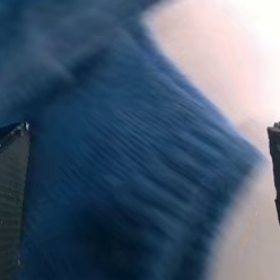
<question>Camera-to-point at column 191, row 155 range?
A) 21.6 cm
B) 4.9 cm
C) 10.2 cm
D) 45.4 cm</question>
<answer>C</answer>
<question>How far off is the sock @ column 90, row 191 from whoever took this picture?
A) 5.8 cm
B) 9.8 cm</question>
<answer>B</answer>
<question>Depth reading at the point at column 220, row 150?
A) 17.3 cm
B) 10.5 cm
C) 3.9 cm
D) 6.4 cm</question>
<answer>B</answer>
